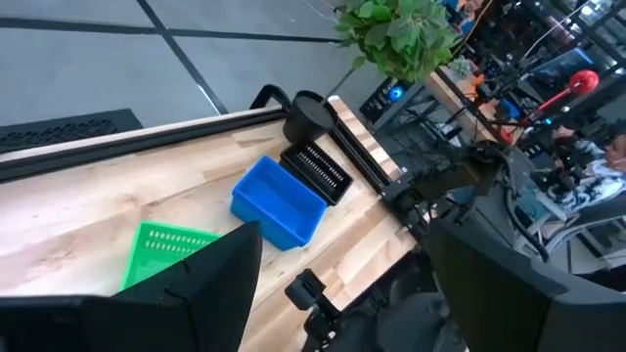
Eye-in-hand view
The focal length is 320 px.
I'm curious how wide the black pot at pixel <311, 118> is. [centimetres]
10.4

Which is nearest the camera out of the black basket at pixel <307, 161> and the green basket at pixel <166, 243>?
green basket

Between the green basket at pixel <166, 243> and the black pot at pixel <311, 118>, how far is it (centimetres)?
40.6

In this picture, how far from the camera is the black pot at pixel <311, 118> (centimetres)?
71.5

